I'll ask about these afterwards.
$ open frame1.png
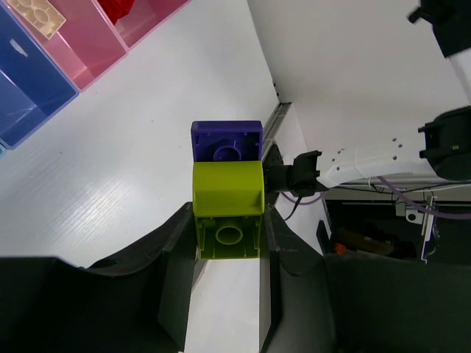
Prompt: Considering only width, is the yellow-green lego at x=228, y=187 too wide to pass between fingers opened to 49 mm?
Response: no

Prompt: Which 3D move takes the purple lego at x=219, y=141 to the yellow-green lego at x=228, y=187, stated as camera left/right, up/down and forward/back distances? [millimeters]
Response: 4 right, 21 down and 9 back

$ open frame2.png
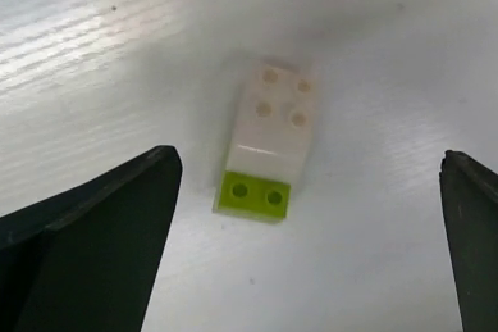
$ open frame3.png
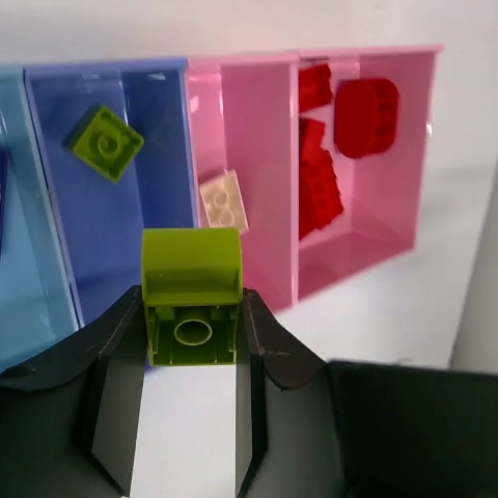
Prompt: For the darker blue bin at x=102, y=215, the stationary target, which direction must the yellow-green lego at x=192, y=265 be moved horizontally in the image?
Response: left

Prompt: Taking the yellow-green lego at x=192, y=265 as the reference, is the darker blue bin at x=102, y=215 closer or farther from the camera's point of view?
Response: farther

